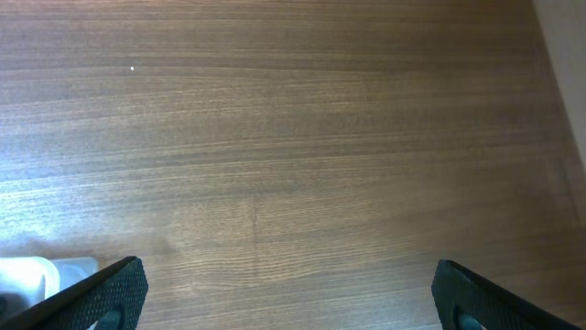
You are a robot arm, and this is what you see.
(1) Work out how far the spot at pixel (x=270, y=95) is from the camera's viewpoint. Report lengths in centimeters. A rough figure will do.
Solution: 39 cm, roughly.
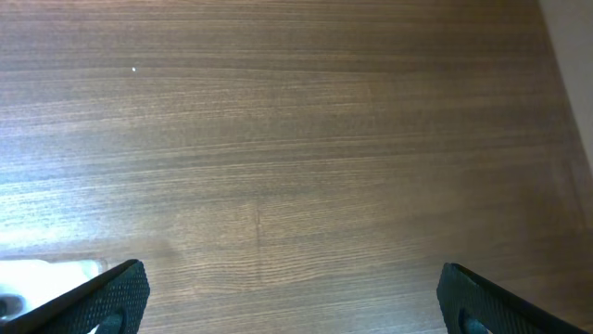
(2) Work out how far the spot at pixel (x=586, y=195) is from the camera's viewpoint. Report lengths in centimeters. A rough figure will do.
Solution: 43 cm, roughly.
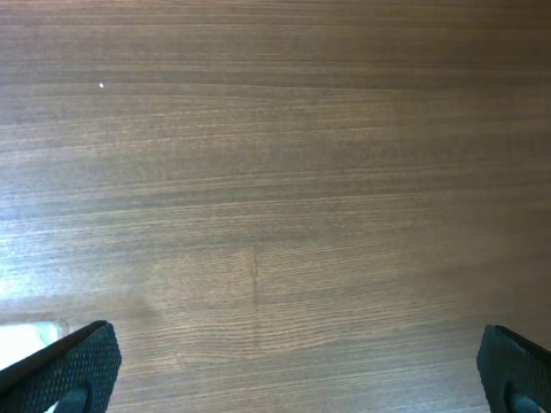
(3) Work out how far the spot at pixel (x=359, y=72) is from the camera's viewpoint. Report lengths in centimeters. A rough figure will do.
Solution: 41 cm, roughly.
